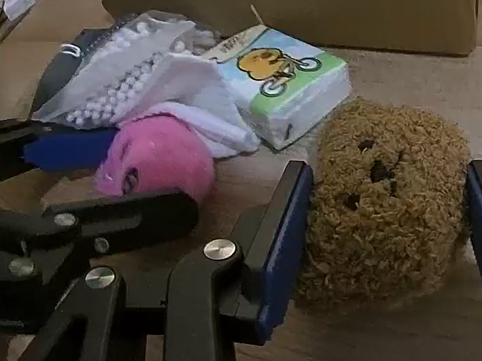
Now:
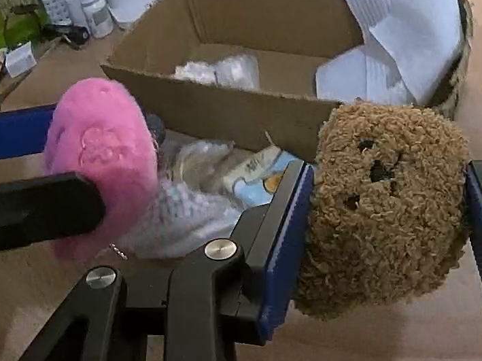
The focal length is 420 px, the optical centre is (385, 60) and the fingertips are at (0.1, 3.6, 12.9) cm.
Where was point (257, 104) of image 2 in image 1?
out of view
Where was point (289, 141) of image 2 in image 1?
[279, 17]
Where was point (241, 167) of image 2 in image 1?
[216, 47]
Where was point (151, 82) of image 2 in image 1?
out of view
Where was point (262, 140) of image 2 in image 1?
[246, 17]
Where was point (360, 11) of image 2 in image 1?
out of view
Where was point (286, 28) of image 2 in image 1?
out of view
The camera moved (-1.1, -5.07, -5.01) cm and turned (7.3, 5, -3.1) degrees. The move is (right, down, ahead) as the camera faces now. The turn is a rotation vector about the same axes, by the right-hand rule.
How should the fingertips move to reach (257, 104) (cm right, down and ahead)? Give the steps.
Match in image 1: out of view, so can't triangulate
Estimated depth ≈ 23.5 cm
Right of the camera ≈ -7.4 cm
Down from the camera ≈ 2.5 cm
Offset = (right, down, depth) − fingertips = (-7.4, 2.5, 23.5) − (0.1, 3.6, 12.9) = (-7.5, -1.1, 10.6) cm
Is that point where the fingertips would close? no
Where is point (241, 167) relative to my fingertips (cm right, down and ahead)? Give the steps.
Match in image 1: (216, 47)
Lens distortion: too large to triangulate
Estimated depth ≈ 23.6 cm
Right of the camera ≈ -8.6 cm
Down from the camera ≈ 6.4 cm
Offset = (right, down, depth) − fingertips = (-8.6, 6.4, 23.6) − (0.1, 3.6, 12.9) = (-8.7, 2.8, 10.7) cm
Is that point where the fingertips would close? no
